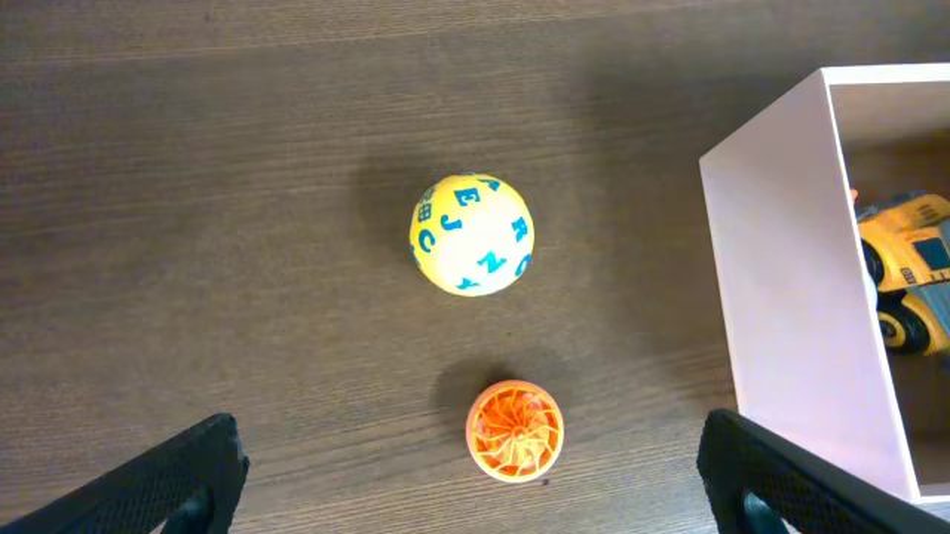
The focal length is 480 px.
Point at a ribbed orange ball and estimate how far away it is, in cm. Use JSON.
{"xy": [517, 430], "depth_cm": 25.0}
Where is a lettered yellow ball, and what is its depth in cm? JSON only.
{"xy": [471, 235], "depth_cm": 23.2}
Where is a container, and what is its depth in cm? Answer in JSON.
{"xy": [780, 297], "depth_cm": 24.8}
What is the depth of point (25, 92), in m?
0.292
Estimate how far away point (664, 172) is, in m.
0.315
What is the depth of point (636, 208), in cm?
30.9
